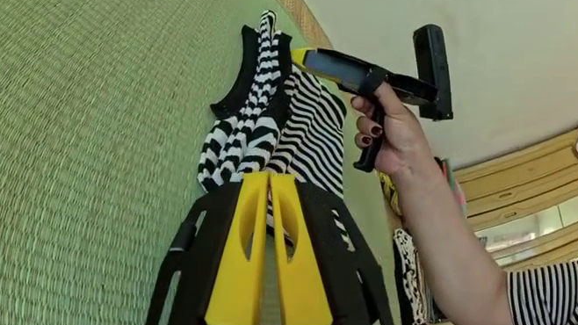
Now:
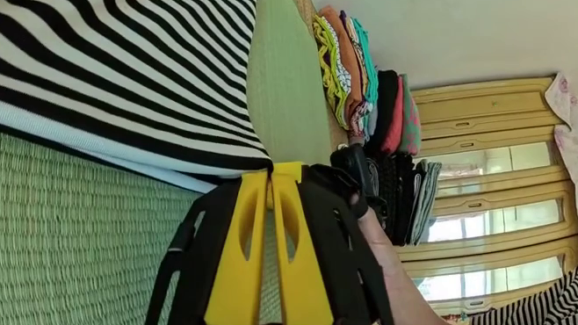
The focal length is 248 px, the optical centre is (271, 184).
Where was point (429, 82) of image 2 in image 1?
[469, 160]
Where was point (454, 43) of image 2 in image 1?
[487, 121]
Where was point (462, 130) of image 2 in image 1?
[505, 201]
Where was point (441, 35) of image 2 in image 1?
[475, 117]
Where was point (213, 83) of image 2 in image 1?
hidden
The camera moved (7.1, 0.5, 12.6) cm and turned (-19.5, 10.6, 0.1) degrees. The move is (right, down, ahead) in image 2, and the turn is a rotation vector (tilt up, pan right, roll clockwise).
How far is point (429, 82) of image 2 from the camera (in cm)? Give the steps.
Match in image 1: (469, 160)
Lens distortion: too large to triangulate
Depth by eye ~ 128.5 cm
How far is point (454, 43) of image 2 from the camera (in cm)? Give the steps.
Match in image 1: (487, 121)
Lens distortion: too large to triangulate
Depth by eye ~ 90.9 cm
